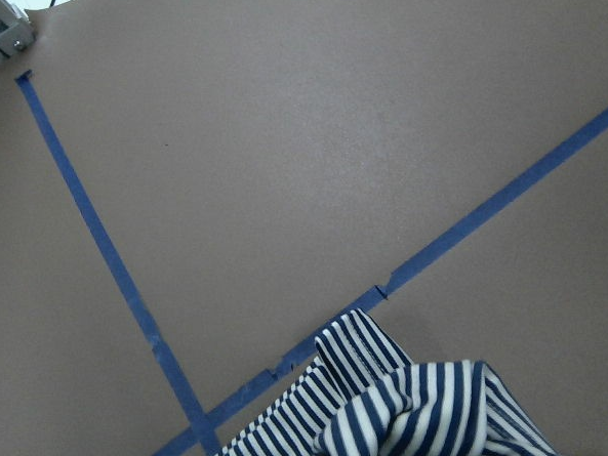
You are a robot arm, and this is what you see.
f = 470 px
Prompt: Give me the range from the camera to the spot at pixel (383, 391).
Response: 214 millimeters

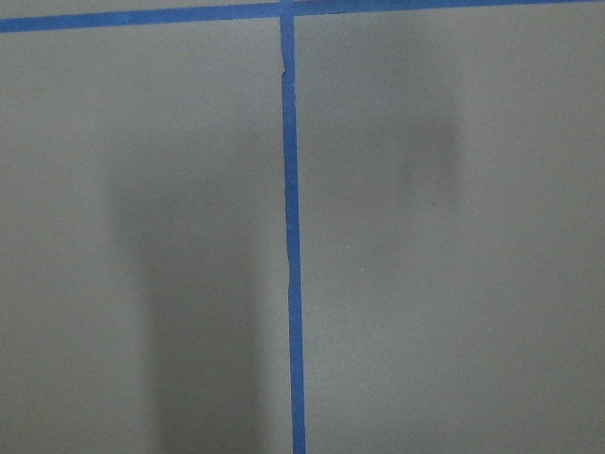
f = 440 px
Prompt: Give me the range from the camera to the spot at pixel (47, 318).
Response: 351 millimeters

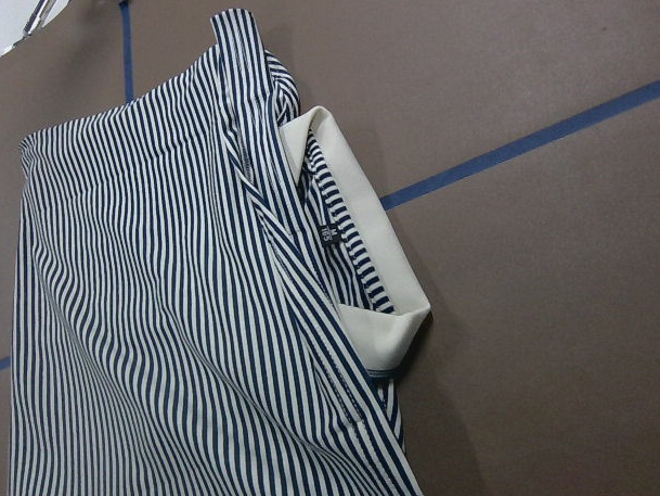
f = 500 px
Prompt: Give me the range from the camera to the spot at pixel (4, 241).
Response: 490 millimeters

